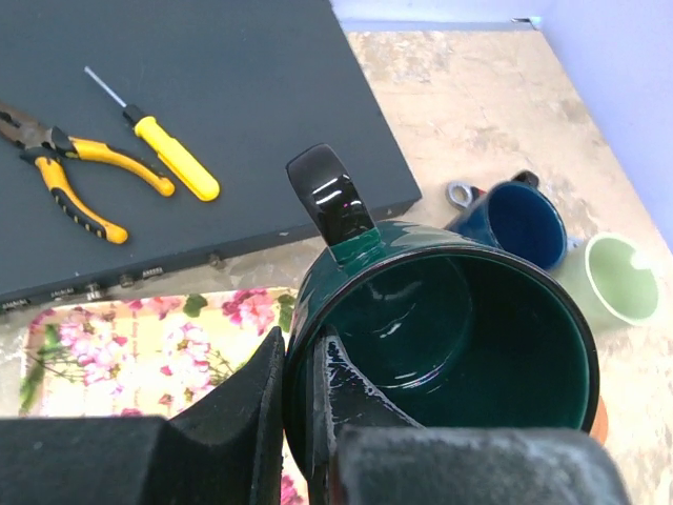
In this image, point [61, 237] is behind point [585, 352] by roughly 0.18 m.
For point [530, 66] versus point [314, 215], the deeper object is point [530, 66].
Relative to point [475, 416], point [519, 240] is further back by 0.29 m.
